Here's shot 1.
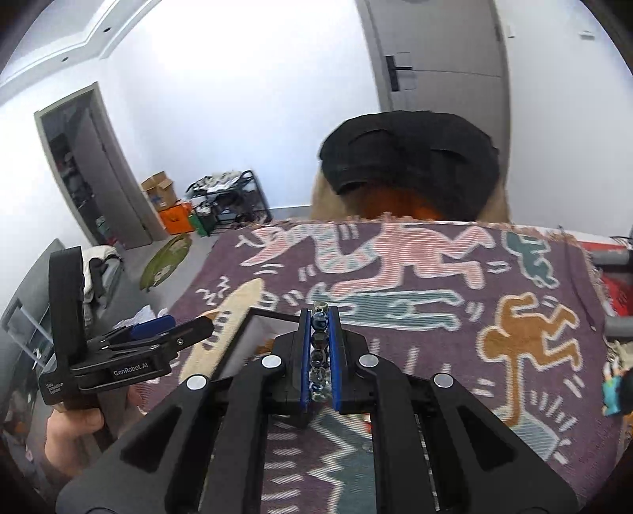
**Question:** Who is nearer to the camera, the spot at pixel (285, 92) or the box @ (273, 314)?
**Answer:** the box @ (273, 314)

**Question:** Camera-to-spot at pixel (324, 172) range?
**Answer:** 58.6 centimeters

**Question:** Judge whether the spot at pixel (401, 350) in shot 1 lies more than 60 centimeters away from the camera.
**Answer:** no

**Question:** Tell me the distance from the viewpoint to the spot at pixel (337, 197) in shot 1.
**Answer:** 58.9 centimeters

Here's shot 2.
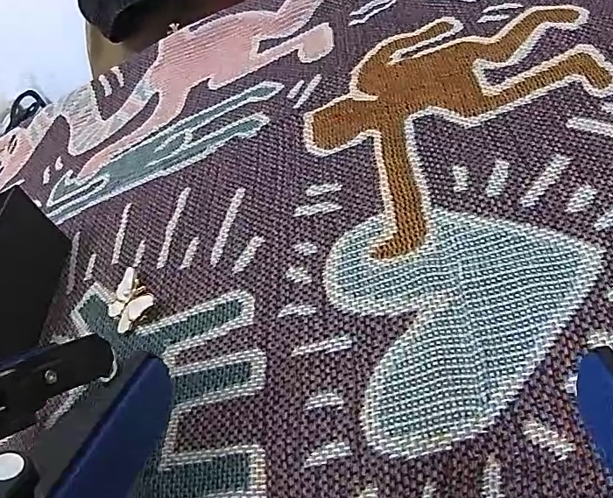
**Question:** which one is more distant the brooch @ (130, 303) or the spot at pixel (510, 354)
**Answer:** the brooch @ (130, 303)

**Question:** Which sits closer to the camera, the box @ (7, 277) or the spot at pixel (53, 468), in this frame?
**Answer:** the spot at pixel (53, 468)

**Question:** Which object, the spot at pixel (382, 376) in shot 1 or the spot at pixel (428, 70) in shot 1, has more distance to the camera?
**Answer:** the spot at pixel (428, 70) in shot 1

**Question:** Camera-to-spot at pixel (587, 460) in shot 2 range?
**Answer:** 13.8 centimeters

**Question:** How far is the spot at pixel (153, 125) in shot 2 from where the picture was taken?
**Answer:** 41.9 centimeters

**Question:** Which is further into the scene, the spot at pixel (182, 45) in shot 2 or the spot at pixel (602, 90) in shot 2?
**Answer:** the spot at pixel (182, 45) in shot 2

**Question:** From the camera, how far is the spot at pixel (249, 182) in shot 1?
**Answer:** 176.8 centimeters

